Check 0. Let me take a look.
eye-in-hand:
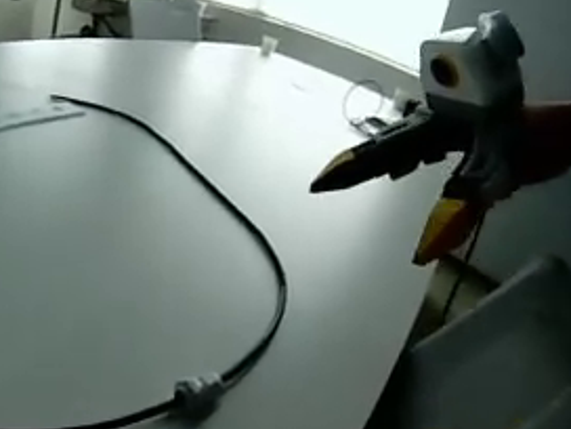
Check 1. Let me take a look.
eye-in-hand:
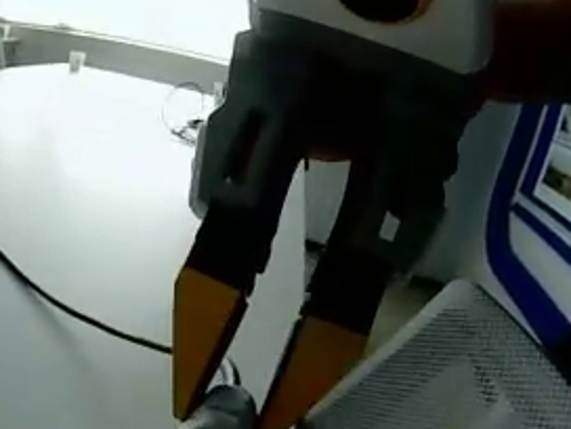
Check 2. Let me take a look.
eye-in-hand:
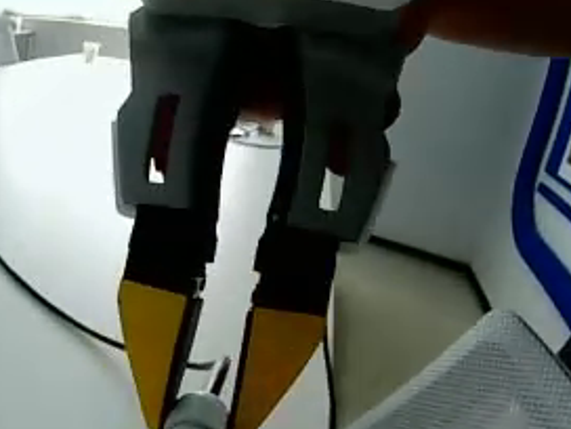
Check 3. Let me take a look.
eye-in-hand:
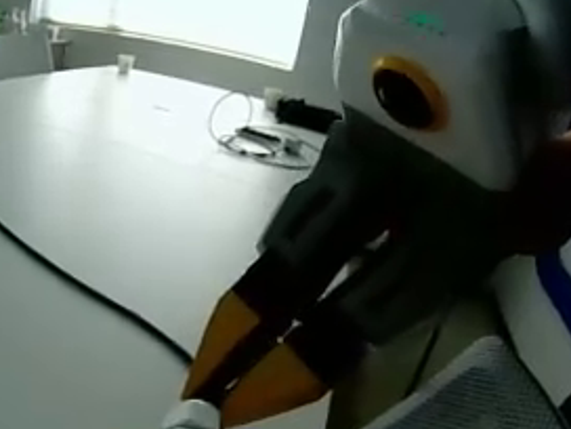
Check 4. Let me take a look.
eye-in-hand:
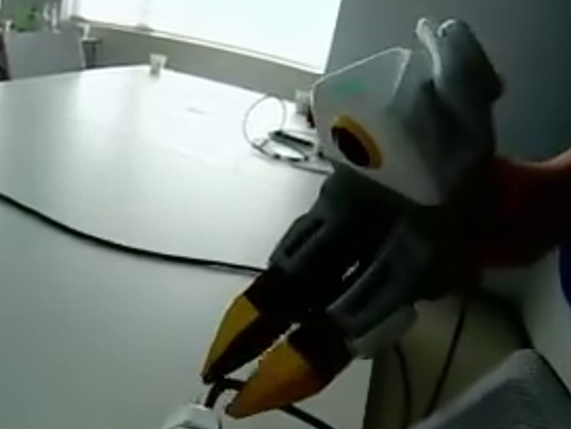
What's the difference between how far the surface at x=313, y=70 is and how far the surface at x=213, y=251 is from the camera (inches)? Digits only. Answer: 70.4
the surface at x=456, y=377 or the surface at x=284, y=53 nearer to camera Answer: surface at x=456, y=377
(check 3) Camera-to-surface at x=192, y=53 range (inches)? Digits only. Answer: 94.0
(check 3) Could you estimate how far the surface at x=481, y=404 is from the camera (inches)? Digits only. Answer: 9.7
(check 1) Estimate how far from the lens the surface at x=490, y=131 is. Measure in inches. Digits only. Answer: 88.0
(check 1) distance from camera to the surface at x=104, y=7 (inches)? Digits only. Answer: 89.9
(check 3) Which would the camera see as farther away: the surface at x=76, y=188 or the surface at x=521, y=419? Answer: surface at x=76, y=188
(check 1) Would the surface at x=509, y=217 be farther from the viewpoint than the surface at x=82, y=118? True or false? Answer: True
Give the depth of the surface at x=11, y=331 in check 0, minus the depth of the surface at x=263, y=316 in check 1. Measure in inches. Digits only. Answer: -7.3
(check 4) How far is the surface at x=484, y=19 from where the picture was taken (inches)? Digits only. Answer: 76.2
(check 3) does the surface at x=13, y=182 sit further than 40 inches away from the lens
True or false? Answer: False
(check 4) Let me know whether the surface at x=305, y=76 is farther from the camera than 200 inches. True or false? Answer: False
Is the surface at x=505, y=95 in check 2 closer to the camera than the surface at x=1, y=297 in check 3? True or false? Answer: False
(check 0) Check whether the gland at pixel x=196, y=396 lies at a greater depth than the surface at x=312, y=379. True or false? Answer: False
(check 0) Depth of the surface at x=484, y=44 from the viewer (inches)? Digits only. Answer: 11.2
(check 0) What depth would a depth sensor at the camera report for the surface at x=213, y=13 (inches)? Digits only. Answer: 110.0
